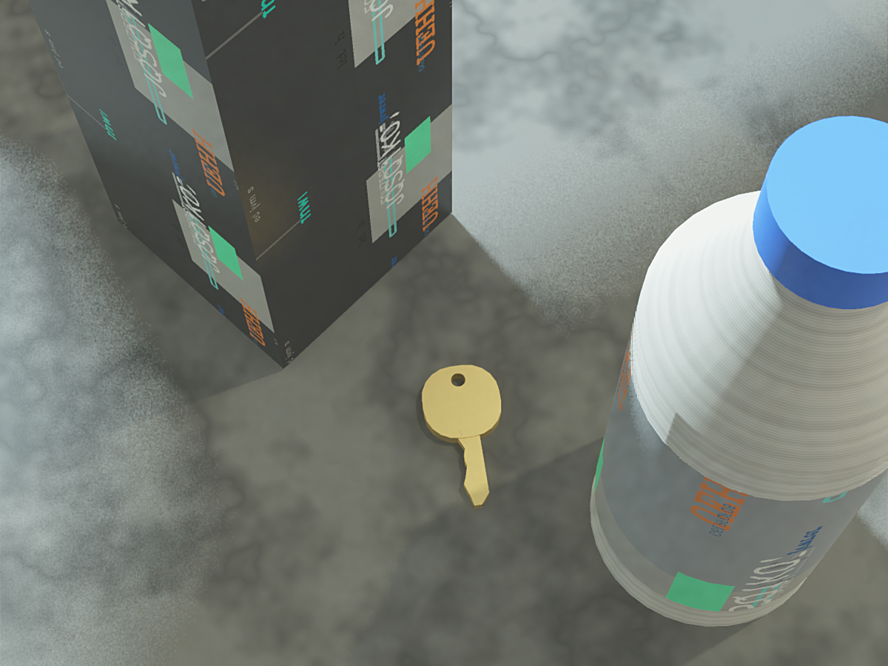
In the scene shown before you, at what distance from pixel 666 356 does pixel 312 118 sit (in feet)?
0.328

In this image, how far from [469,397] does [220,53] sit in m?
0.148

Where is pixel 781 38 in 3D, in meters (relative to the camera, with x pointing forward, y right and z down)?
(0.460, 0.104, -0.091)

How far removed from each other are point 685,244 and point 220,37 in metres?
0.097

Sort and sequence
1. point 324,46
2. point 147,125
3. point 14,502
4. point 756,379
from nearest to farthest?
point 756,379 < point 324,46 < point 147,125 < point 14,502

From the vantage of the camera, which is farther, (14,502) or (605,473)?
(14,502)

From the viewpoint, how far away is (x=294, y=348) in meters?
0.409

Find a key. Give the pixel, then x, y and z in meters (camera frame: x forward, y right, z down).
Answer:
(464, 418), at (0.403, 0.005, 0.023)

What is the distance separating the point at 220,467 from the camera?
0.401 m

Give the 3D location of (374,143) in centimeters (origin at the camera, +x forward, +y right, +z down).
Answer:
(36.4, -1.7, -4.6)

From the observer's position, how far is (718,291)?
0.271 metres

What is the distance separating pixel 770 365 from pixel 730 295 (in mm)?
14

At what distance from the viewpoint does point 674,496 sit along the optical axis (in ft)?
1.032

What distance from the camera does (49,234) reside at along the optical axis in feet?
1.418

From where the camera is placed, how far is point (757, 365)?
10.56 inches

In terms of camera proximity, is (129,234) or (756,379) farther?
(129,234)

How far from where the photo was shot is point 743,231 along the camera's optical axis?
0.269 meters

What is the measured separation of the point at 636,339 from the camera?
296mm
